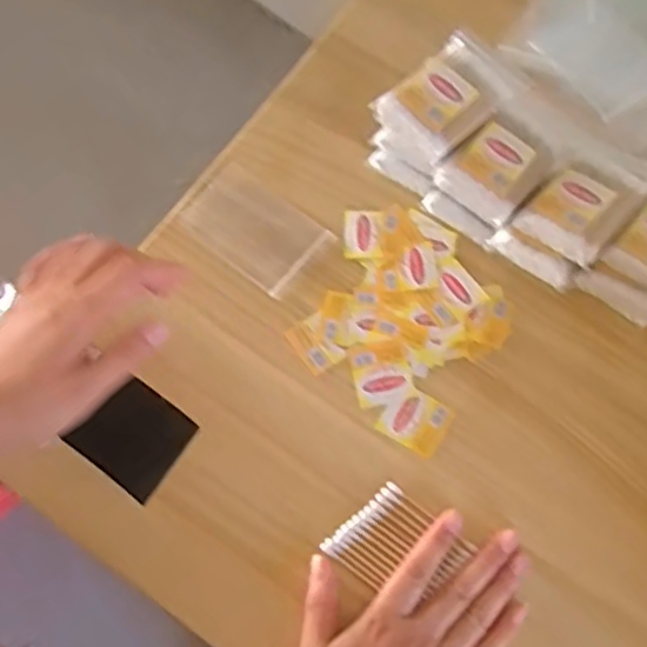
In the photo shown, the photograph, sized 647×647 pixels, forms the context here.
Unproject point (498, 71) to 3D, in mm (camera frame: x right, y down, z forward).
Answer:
(119, -172, 535)

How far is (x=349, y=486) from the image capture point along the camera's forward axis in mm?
500

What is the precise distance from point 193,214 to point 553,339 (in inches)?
10.82

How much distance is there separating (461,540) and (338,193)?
0.26m

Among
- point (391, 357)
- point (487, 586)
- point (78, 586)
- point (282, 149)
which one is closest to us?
point (487, 586)

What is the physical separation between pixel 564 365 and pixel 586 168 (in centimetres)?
13.5

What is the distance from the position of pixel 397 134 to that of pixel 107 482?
314mm

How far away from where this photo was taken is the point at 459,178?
53.3 cm

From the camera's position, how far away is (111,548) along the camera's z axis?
48.6 cm

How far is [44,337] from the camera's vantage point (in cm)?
40.4

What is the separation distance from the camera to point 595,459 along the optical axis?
0.51 meters

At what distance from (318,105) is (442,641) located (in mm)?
393

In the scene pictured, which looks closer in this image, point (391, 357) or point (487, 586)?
point (487, 586)

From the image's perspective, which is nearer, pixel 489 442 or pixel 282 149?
pixel 489 442

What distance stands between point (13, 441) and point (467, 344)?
0.30m

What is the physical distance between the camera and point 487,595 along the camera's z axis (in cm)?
46.5

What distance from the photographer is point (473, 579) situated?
467 millimetres

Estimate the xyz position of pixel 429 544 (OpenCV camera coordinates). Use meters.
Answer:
(0.066, 0.138, 0.476)

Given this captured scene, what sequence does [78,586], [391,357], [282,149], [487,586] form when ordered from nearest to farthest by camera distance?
[487,586] < [391,357] < [282,149] < [78,586]

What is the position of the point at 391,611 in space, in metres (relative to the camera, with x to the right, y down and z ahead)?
(0.040, 0.172, 0.453)

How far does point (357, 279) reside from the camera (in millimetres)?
555

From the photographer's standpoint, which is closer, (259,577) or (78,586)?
(259,577)

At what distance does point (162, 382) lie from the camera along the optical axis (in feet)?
1.65
